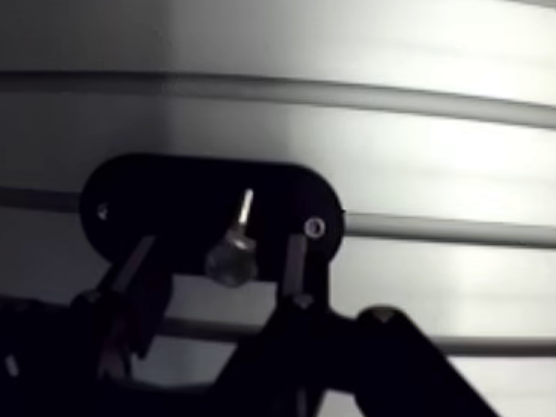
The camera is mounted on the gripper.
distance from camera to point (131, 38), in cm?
21.6
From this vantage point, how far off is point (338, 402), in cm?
24.0
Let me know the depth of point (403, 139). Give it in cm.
21.7
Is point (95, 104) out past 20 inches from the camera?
no
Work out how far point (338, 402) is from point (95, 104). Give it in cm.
16.1
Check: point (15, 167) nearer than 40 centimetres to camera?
yes
